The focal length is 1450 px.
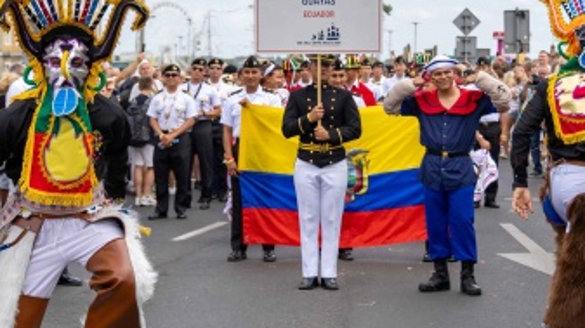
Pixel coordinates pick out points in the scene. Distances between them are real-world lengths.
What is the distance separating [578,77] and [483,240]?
702cm

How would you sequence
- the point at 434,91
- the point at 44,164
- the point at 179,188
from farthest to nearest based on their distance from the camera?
the point at 179,188, the point at 434,91, the point at 44,164

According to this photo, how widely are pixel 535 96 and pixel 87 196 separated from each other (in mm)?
3117

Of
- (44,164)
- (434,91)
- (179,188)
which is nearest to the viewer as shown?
(44,164)

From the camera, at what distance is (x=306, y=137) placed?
11839mm

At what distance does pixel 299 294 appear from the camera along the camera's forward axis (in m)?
11.6

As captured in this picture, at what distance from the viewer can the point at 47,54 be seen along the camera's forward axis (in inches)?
275

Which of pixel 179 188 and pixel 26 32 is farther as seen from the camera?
pixel 179 188

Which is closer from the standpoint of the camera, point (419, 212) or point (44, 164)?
point (44, 164)

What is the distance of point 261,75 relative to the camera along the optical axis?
16.5m

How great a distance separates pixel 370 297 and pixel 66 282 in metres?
2.68

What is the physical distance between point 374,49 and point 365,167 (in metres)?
1.23

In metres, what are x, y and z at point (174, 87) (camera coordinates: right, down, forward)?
(-1.53, -0.99, 18.80)

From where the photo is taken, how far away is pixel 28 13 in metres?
6.96

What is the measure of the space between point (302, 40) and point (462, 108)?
3.53 m

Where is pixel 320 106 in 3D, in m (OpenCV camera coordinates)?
(0.22, -0.46, 11.70)

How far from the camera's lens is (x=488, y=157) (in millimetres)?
19301

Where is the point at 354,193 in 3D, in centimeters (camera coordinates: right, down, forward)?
(61, 29, 1431)

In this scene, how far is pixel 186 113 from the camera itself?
18.8 meters

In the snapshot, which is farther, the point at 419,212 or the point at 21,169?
the point at 419,212

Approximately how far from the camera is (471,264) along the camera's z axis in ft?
38.1

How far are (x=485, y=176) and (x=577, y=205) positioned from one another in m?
10.9

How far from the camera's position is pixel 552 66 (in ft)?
83.7
